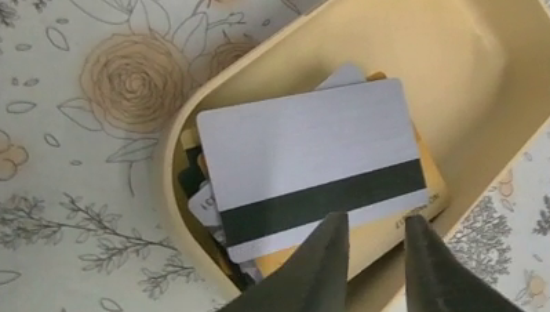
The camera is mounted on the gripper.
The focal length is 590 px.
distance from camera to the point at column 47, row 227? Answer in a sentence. The point at column 47, row 227 has a depth from the camera of 21.9 centimeters.
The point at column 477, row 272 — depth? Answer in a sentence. The camera sees the point at column 477, row 272 at a depth of 27.5 centimeters.
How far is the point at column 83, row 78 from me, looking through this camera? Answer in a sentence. The z-distance from the camera to the point at column 83, row 78 is 22.9 centimeters.
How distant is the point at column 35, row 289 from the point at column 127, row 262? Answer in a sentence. The vector from the point at column 127, row 262 to the point at column 35, row 289 has a length of 3.0 centimeters.
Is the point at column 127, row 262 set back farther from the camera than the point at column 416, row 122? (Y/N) N
